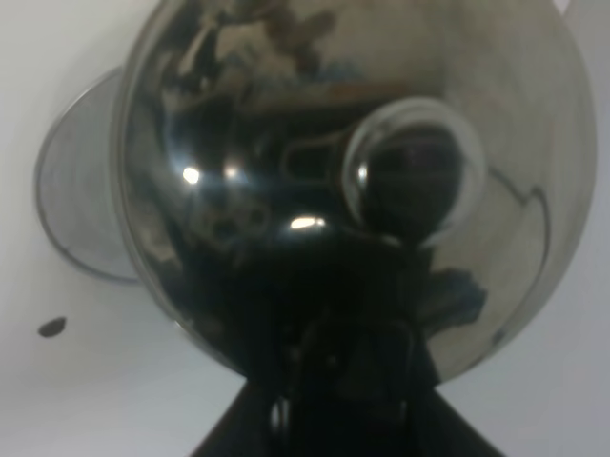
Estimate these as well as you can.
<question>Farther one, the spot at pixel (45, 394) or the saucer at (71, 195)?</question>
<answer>the spot at pixel (45, 394)</answer>
